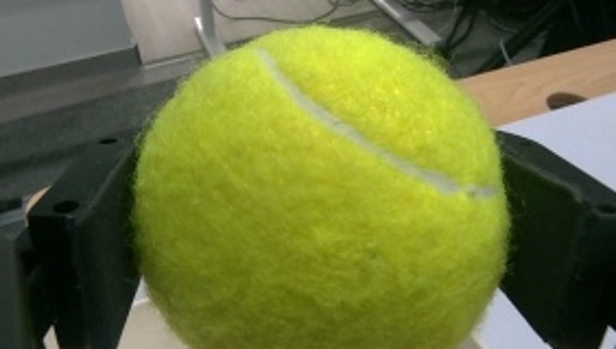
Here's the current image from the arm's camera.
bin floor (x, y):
can't see any bin floor
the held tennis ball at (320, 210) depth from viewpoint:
6.8 centimeters
